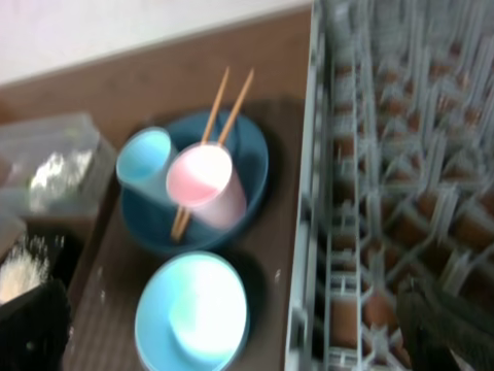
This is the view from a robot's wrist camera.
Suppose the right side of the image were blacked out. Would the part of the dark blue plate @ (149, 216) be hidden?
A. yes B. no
B
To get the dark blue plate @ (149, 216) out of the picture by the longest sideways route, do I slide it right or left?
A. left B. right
B
